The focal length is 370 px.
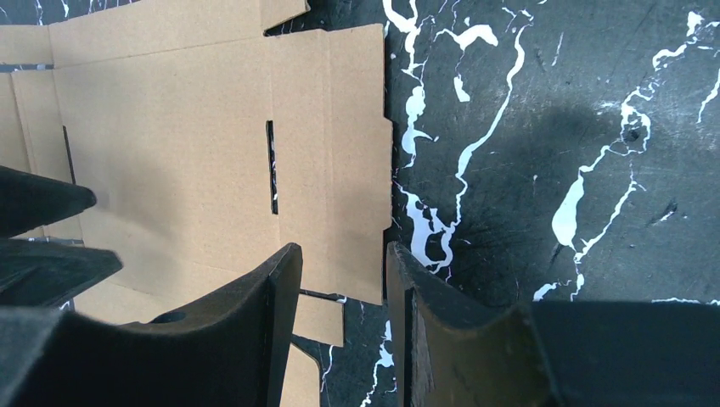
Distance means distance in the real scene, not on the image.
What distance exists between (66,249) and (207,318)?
156mm

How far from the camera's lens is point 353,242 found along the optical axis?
182 millimetres

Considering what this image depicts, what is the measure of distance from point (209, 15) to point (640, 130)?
0.209m

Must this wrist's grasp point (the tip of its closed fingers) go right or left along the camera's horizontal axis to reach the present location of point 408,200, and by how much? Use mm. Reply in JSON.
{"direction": "right", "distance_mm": 29}

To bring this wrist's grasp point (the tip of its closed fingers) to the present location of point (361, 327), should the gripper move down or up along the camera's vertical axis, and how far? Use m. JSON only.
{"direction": "down", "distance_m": 0.044}

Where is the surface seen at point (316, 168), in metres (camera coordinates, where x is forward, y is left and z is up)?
(0.185, 0.022, 0.020)

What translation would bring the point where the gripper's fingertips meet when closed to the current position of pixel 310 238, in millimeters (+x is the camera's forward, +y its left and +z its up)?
(44, 19, 1)

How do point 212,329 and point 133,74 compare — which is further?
point 133,74

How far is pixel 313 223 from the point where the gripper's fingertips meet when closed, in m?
0.046

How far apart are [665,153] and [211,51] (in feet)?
0.699

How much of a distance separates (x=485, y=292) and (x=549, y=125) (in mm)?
73

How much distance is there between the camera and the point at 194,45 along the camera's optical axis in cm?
20.7

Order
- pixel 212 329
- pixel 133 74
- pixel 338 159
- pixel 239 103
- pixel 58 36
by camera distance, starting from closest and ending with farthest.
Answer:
pixel 212 329 < pixel 338 159 < pixel 239 103 < pixel 133 74 < pixel 58 36

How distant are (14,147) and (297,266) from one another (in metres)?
0.336

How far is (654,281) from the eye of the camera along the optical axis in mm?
130

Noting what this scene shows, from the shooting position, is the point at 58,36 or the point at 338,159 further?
the point at 58,36

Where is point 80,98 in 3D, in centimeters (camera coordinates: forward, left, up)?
(26.4, 20.3, 7.9)

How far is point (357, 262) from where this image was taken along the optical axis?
0.601 ft

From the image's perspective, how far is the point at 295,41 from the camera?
17.8 cm

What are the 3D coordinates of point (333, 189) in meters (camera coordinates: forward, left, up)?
(0.183, 0.014, 0.009)

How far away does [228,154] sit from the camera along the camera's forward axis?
209 mm

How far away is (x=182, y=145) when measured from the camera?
0.225m

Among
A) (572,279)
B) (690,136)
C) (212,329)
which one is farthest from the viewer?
(572,279)

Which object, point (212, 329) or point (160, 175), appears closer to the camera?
point (212, 329)

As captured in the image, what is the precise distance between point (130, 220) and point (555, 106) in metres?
0.270

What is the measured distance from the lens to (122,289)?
0.278 metres

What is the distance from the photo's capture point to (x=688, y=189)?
122mm
